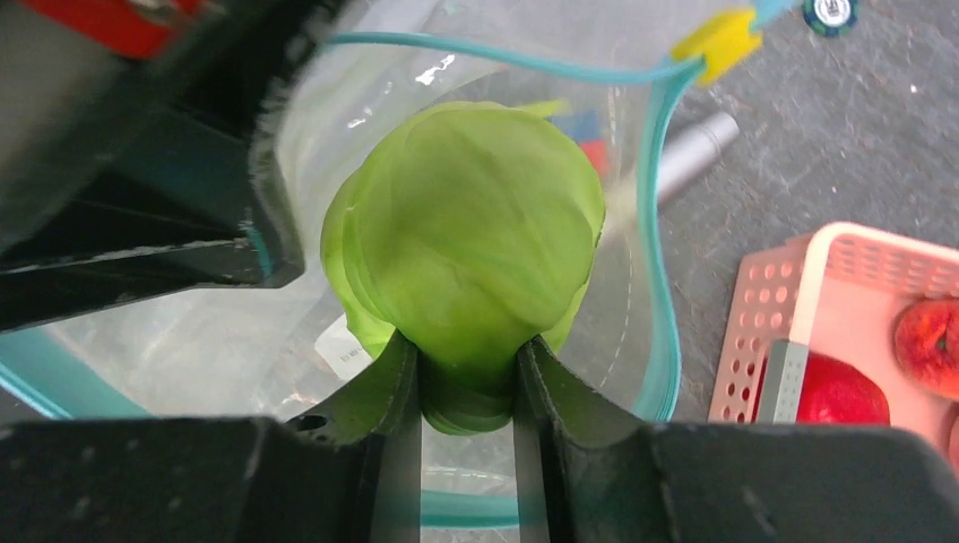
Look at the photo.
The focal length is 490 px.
Prompt: After spinning the image a half circle, would the pink basket at (820,272) lie right or left of centre?
Response: left

Prompt: Do you agree or disagree: the gripper isn't to the right of the red fruit at (927,328) in the wrist camera image.
Response: agree

Prompt: Would telling the robot to swing its gripper rightward in the camera frame send it toward it or away from it, with respect to the red fruit at (927,328)?
Response: toward it

